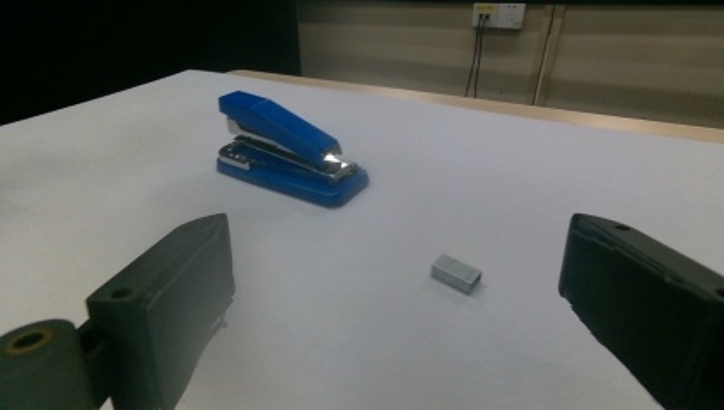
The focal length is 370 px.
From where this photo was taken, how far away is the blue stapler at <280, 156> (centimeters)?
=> 29.0 centimeters
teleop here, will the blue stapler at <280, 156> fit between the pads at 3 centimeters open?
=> no
